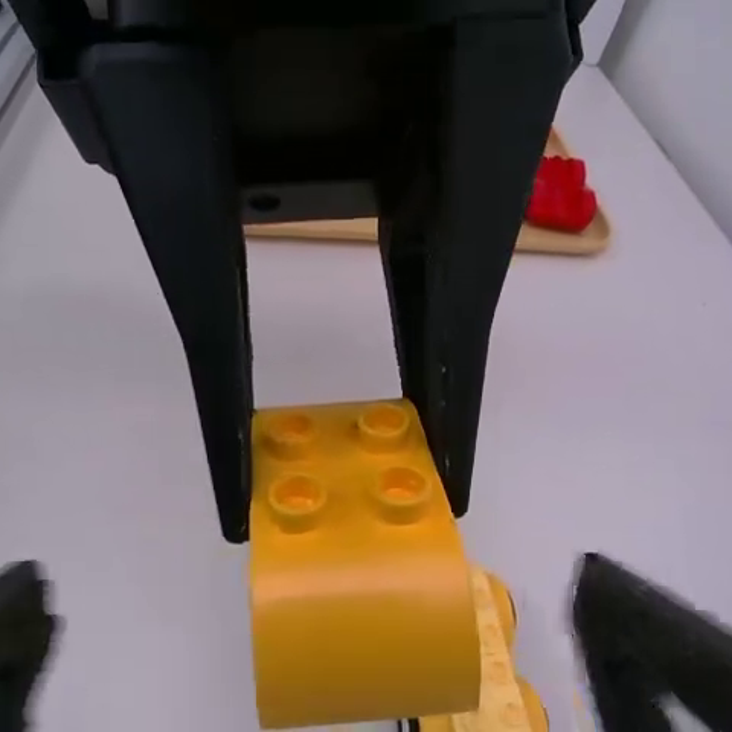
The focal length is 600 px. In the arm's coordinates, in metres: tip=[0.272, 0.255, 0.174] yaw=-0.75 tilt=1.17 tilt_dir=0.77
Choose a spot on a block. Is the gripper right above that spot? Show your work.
Block: at (365, 612)
Spot straight below the gripper: (311, 592)
Error right in the image ≈ 0.006 m
Error up in the image ≈ -0.007 m
Image right, in the arm's axes = (cos(yaw), sin(yaw)) = (cos(-0.75), sin(-0.75)) = (0.732, -0.682)
Image up, in the arm's axes = (-sin(yaw), cos(yaw)) = (0.682, 0.732)
Move = error right × image right + error up × image up = 0.006 × (0.732, -0.682) + (-0.007) × (0.682, 0.732) = (0.000, -0.009) m
Target = tip + move = (0.272, 0.255) + (0.000, -0.009) = (0.272, 0.246) m
Length of the move = √(0.000² + (-0.009)²) = 0.009 m
Lined up (within 0.02 m)? 0.009 < 0.02, so yes
